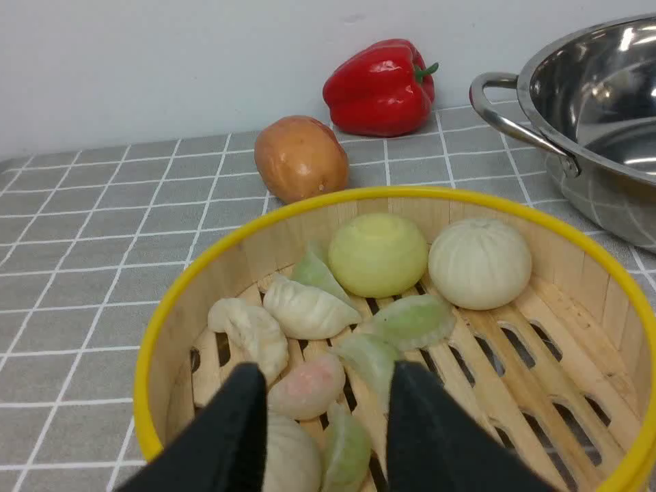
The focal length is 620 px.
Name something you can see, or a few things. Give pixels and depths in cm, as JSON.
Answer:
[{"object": "steamer", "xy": [598, 287], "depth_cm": 29.1}]

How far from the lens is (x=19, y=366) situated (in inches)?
13.20

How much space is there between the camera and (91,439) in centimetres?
29.1

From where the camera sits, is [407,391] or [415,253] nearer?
[407,391]

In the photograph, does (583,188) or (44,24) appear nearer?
(583,188)

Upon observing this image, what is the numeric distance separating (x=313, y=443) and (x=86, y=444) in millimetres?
119

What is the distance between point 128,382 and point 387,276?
146 mm

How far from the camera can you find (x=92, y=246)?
0.420m

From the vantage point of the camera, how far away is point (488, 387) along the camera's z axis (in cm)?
27.3

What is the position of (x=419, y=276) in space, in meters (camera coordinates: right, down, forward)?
(0.049, 0.016, 0.330)

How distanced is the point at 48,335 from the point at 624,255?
33.3 cm

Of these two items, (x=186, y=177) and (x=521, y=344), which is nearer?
(x=521, y=344)

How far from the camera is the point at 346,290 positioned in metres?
0.340

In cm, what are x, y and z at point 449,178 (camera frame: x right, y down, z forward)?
(8.6, -4.8, 44.2)

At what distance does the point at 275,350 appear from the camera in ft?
0.970

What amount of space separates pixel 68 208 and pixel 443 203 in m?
0.285

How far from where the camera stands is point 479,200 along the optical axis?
0.337 metres

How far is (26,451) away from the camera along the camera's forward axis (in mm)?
289
